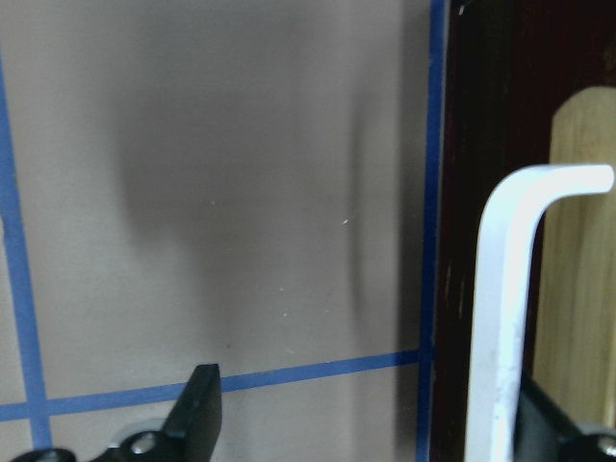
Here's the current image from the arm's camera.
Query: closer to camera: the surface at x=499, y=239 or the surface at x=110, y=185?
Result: I'd say the surface at x=499, y=239.
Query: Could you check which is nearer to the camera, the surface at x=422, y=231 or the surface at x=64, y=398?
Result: That would be the surface at x=64, y=398.
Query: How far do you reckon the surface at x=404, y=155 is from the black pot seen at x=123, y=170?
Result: The camera can't see the black pot from here.
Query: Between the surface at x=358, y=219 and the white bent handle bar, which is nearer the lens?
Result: The white bent handle bar is closest.
